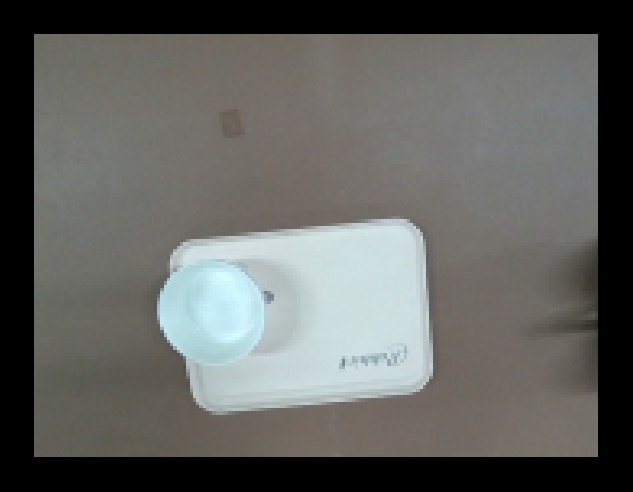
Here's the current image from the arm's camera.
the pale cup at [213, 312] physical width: 119 millimeters
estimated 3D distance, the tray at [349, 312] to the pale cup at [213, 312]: 164 millimeters
